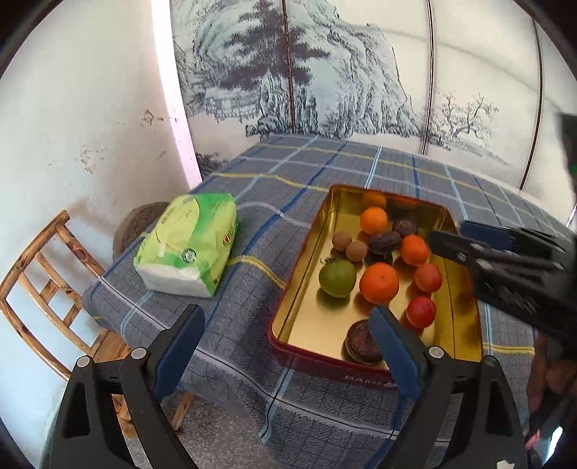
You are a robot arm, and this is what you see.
If a lid made to fit the green tomato at (337,278) were put over the green tissue pack at (188,244), would it be too small? Answer: Yes.
If you traced a finger across the picture starting from its left side, would it hit the green tomato at (337,278) after the green tissue pack at (188,244)? Answer: Yes.
Suppose the green tissue pack at (188,244) is dragged straight away from the green tomato at (337,278). Which way does it move in the camera's view, right or left? Answer: Left.
Photographed from the same distance, which would take up fewer pixels in the image, the green tomato at (337,278) or the green tissue pack at (188,244)? Answer: The green tomato.
